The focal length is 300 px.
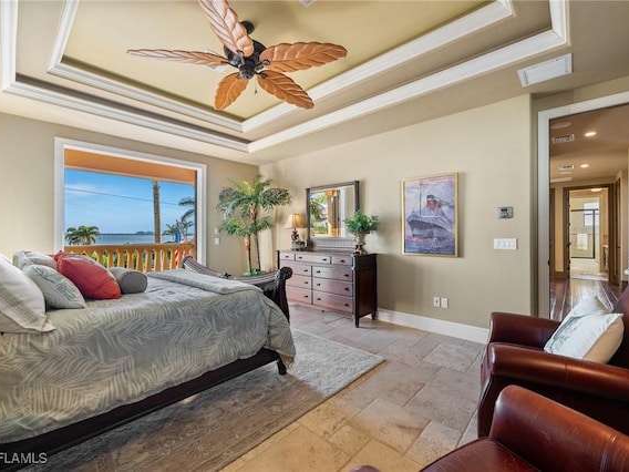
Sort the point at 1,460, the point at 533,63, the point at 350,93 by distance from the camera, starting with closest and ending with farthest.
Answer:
the point at 1,460 < the point at 533,63 < the point at 350,93

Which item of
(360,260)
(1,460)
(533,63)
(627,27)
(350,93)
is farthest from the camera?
(360,260)

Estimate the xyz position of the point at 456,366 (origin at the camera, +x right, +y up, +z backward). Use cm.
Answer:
(128, -117, -260)

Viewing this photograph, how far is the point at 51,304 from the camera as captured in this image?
1.69m

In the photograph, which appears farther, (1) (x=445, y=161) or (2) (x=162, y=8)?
(1) (x=445, y=161)

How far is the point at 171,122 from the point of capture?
3.95m

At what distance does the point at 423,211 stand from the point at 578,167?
5035mm

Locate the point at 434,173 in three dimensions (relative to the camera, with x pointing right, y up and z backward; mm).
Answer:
(1452, 753, -3506)

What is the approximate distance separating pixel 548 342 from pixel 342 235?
303cm

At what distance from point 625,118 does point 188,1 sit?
192 inches

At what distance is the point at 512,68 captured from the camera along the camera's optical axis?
237cm

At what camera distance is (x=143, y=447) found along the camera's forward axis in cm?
171

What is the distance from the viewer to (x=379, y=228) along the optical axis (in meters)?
4.05

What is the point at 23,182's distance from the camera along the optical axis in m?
3.47

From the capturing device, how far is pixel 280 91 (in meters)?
2.60

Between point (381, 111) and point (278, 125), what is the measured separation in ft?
4.93

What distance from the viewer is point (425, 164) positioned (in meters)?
3.58

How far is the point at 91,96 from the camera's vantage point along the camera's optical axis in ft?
11.0

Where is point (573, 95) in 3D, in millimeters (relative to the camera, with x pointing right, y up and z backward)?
(2456, 1329, -2712)

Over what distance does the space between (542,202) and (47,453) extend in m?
4.03

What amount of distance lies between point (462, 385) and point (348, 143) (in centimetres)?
338

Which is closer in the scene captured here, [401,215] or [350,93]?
[350,93]

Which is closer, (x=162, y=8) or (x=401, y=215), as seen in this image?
(x=162, y=8)
